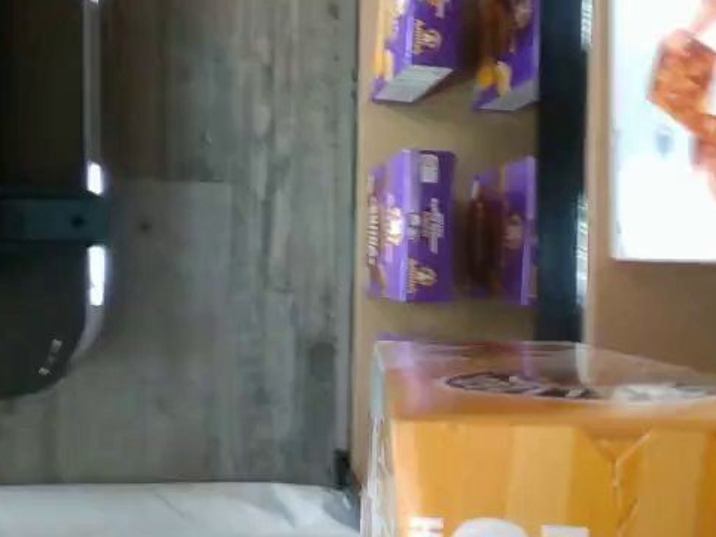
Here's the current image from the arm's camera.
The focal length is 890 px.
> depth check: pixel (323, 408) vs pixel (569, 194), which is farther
pixel (323, 408)
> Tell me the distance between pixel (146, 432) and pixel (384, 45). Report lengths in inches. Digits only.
19.8
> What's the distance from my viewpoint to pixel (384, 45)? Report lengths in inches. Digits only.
35.9
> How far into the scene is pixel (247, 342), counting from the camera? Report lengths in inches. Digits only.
41.3
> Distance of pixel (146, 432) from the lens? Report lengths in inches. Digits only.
40.6
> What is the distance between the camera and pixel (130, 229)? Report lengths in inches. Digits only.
40.5
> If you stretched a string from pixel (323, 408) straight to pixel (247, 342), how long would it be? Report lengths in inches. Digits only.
4.6
